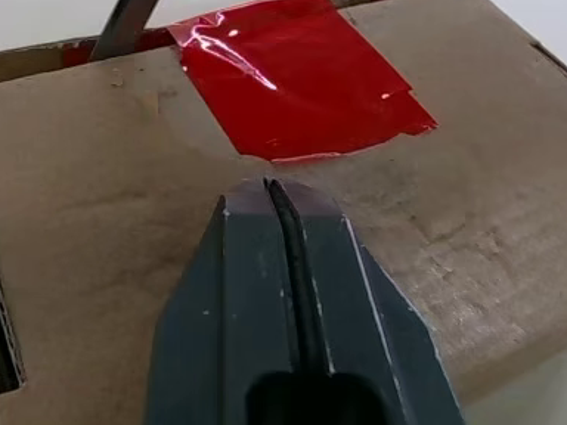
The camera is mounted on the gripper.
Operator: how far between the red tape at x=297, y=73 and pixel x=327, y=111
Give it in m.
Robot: 0.013 m
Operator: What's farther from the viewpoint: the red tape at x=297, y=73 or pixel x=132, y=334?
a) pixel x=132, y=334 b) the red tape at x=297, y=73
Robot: b
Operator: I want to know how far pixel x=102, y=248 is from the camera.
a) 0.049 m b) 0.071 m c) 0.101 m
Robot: c
